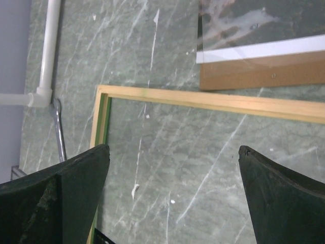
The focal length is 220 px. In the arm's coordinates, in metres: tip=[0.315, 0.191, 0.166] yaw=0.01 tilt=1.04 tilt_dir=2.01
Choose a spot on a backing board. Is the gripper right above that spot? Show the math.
Backing board: at (292, 71)
Where the gripper would land: (250, 138)
Offset right in the picture: about 0.050 m
Offset up in the picture: about 0.077 m
Picture right, in the arm's axes = (cos(yaw), sin(yaw)) = (cos(0.01), sin(0.01)) = (1.000, 0.010)
Picture up, in the arm's axes = (-sin(yaw), cos(yaw)) = (-0.010, 1.000)
Move = offset right * picture right + offset up * picture up = 0.050 * (1.000, 0.010) + 0.077 * (-0.010, 1.000) = (0.049, 0.077) m
Target = tip + move = (0.315, 0.191) + (0.049, 0.077) = (0.364, 0.268) m
Distance to move = sqrt(0.049^2 + 0.077^2) = 0.091 m
Lined up (within 0.02 m)? 0.091 >= 0.02, so no
